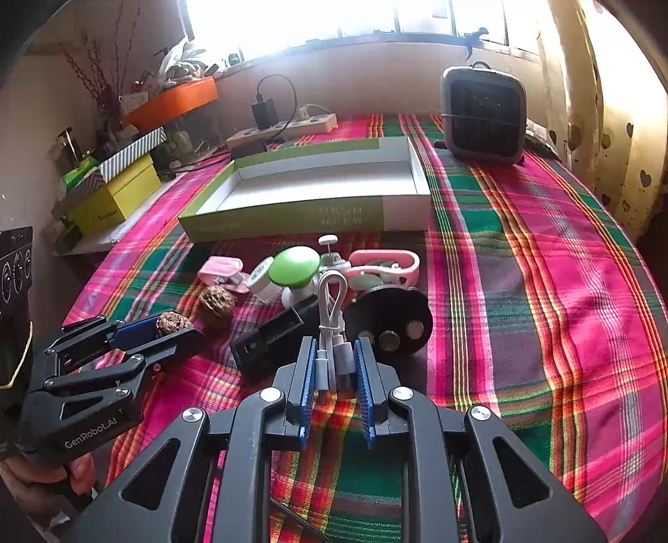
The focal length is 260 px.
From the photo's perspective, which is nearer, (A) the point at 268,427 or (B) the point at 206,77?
(A) the point at 268,427

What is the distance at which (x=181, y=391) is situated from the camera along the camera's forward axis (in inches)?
5.42

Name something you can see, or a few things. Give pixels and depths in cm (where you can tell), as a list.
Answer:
- coiled white cable (332, 318)
- pink clip (384, 267): 16.0 cm
- dark heater (484, 117): 23.1 cm
- black disc (390, 322): 12.8 cm

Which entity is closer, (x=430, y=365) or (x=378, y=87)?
(x=430, y=365)

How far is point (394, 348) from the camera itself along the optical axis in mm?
129

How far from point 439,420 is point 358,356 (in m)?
0.047

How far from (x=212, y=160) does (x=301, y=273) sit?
512mm

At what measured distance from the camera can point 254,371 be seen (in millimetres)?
133

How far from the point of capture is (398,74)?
448 millimetres

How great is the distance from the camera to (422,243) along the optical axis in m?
0.192

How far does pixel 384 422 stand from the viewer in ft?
0.232

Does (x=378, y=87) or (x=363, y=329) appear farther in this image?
(x=378, y=87)

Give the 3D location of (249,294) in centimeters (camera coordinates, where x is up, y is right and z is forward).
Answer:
(-1.1, -6.3, 18.8)

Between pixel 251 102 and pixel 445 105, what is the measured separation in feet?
1.797

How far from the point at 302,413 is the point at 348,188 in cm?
24.0

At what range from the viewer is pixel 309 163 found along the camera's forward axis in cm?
31.4

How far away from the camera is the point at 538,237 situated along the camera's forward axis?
17.4cm

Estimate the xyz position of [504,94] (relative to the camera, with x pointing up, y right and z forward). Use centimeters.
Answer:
(22.7, 21.0, 19.7)
